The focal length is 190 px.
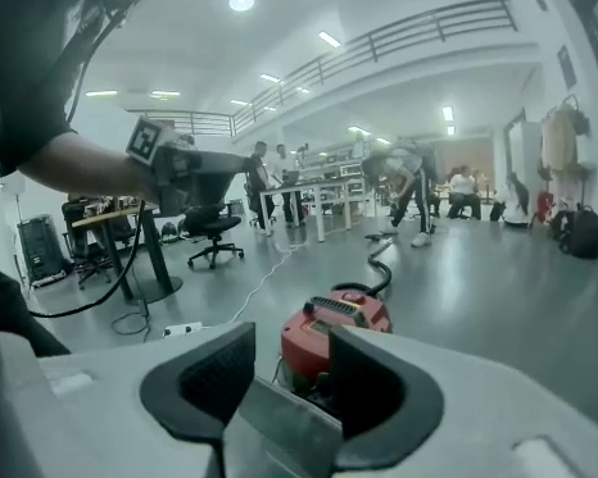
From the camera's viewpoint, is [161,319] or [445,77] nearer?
[161,319]

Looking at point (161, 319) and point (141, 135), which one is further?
point (161, 319)

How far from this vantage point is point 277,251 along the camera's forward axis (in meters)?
2.04

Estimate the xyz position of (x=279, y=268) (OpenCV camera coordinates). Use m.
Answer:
(-0.165, 0.249, 1.600)

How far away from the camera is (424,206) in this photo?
1.74m

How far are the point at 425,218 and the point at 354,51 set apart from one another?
11.929ft

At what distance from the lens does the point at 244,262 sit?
1.81m

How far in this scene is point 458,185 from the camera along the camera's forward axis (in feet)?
10.27

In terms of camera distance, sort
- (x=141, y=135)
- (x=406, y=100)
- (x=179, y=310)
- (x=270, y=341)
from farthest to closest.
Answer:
(x=406, y=100) → (x=179, y=310) → (x=270, y=341) → (x=141, y=135)

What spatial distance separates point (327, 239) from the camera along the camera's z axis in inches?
90.82

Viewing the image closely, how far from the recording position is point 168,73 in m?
4.09

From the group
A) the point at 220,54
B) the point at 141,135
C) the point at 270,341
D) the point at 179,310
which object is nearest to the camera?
the point at 141,135

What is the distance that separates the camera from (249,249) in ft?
7.35

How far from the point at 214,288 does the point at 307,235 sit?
60.14 inches

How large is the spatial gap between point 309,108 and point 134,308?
4.38 meters

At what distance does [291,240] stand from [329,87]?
3.06 m

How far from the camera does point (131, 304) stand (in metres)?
1.09

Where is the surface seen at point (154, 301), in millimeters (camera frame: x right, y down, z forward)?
(-1009, 463, 1139)

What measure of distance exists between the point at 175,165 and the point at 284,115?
15.626 feet

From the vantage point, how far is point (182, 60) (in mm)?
3753

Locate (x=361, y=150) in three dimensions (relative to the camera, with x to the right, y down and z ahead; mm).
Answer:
(1162, -1618, 3245)

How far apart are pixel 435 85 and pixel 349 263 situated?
3.55m

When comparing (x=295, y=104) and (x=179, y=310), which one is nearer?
(x=179, y=310)
